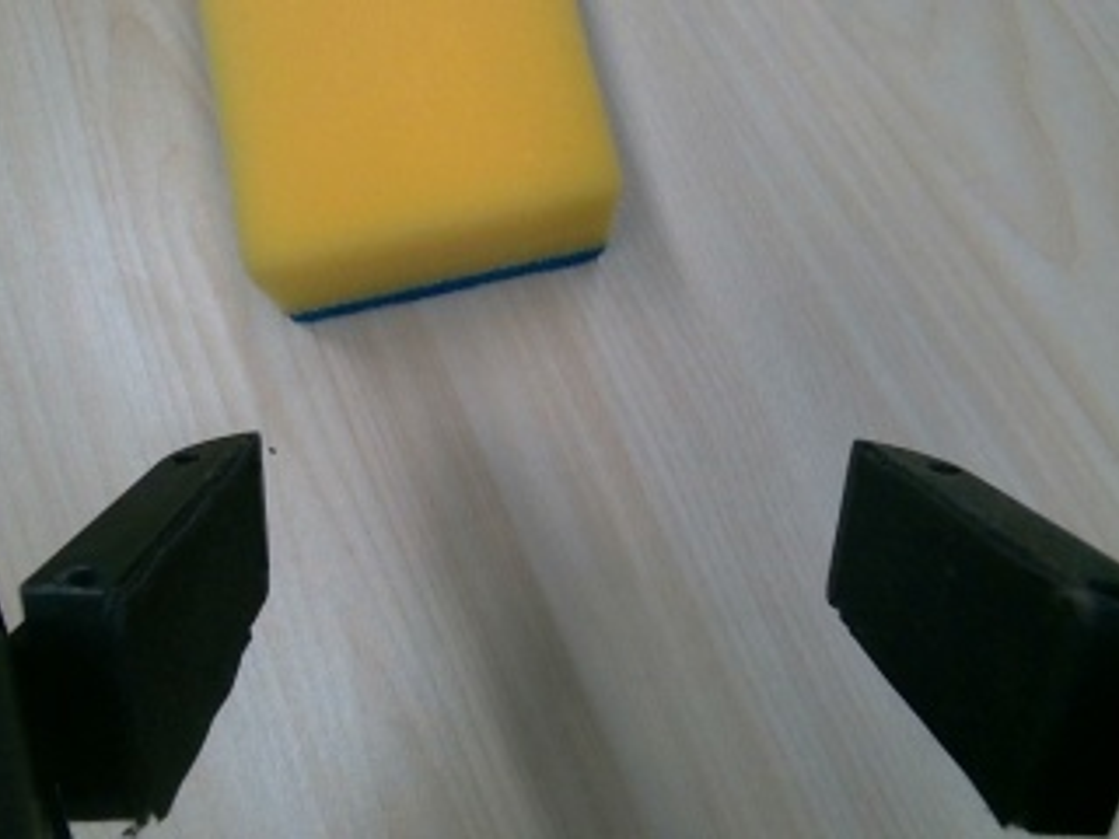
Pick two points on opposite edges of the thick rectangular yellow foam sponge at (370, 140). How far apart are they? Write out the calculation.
Real size ≈ 6.7 cm
Edges: (230, 164), (599, 103)
Size in the image = sqrt((599 - 230)^2 + (164 - 103)^2) = 374 px
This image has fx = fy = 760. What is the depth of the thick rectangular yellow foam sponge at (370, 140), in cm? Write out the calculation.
Distance from the camera = focal length * real size / size in the image = 760 * 6.7 / 374 = 13.6 cm
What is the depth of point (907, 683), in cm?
8.2
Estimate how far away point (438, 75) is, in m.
0.135
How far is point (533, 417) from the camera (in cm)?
16.1
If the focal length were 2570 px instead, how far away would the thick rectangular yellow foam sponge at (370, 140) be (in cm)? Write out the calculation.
Distance from the camera = focal length * real size / size in the image = 2570 * 6.7 / 374 = 46.0 cm
